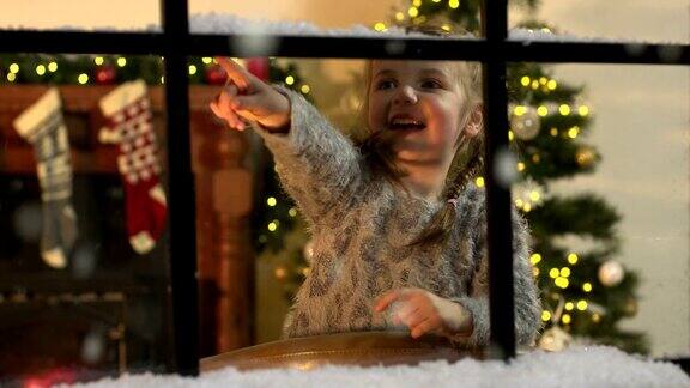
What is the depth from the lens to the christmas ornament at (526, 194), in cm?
333.2
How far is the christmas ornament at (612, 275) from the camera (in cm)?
345.5
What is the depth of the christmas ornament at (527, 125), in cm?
322.5
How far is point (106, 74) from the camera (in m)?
3.844
